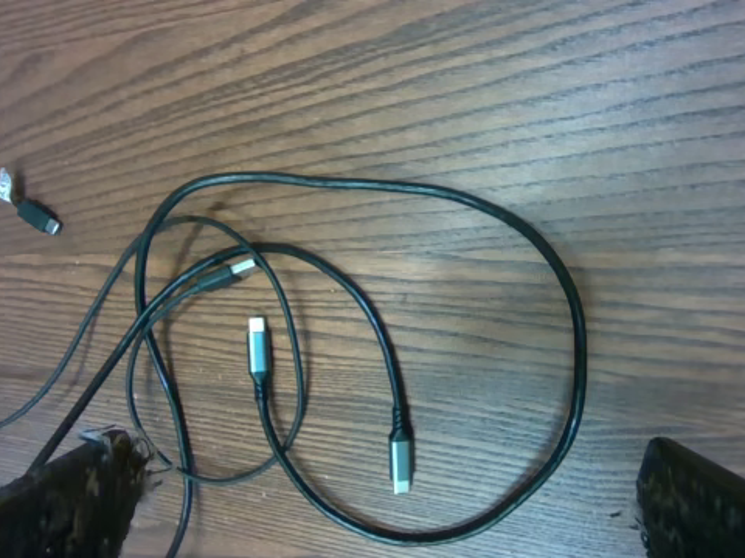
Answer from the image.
Query: What's the fingertip-to-target distance if the target is the small white tag near (x=3, y=186)? In millimetres, please. Roughly is fine. Leave out the unit.
Result: 322
